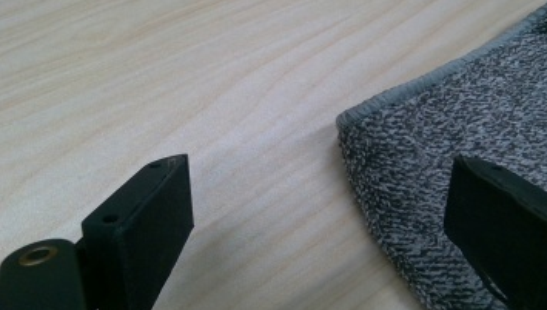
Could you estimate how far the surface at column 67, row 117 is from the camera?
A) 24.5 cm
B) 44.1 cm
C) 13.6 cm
C) 13.6 cm

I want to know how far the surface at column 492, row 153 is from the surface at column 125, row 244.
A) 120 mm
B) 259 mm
A) 120 mm

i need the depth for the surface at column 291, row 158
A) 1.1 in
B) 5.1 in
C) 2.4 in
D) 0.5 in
B) 5.1 in

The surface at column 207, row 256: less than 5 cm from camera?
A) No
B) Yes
A) No

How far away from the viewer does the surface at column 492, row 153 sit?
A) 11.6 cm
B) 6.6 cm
A) 11.6 cm

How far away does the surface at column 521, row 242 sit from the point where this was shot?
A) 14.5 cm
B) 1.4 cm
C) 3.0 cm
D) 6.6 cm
D) 6.6 cm

